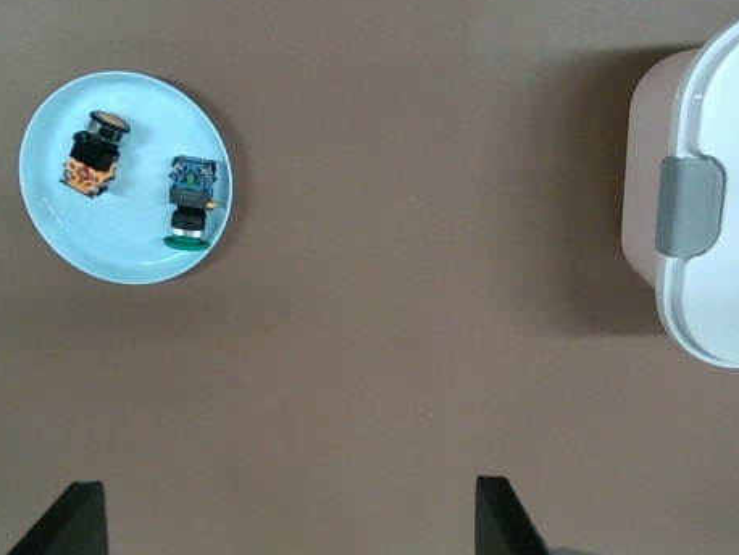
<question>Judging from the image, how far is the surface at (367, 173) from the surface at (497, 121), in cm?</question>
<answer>12.0</answer>
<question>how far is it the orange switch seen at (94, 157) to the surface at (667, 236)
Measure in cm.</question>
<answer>43.6</answer>
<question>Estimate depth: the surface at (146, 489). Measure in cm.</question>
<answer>64.1</answer>
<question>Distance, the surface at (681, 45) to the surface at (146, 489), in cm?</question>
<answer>65.0</answer>
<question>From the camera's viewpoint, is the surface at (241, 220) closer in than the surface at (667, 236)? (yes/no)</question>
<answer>No</answer>
